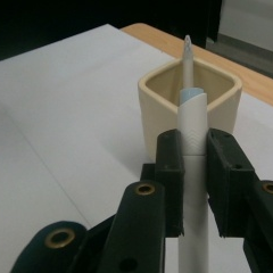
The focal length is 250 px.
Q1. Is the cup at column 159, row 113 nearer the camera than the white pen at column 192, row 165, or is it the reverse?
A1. white pen

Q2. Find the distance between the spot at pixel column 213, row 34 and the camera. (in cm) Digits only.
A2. 185.9

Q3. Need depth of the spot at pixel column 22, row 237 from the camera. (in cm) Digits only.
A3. 26.0

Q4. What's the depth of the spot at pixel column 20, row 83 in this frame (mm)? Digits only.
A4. 461

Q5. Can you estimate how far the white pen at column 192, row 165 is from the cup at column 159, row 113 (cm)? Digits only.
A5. 12.9

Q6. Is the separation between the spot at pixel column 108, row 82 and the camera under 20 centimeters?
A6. no

